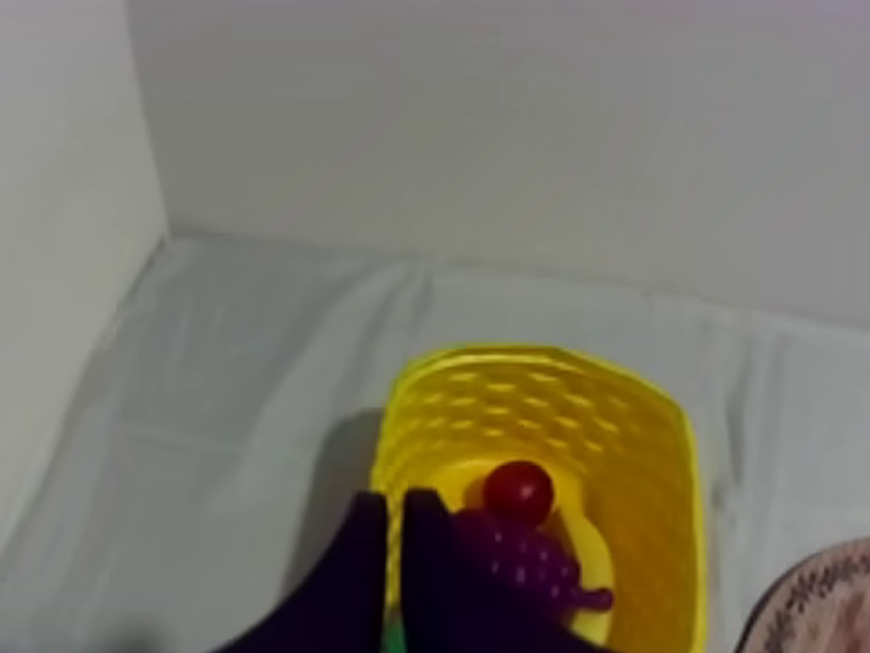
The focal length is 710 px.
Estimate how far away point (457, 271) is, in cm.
65.6
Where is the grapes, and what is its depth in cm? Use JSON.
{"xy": [523, 555], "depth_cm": 38.3}
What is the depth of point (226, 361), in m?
0.588
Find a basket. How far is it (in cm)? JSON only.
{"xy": [552, 390], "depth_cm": 46.2}
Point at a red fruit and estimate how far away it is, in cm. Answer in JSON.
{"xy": [517, 490], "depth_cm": 46.7}
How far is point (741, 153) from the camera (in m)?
0.515
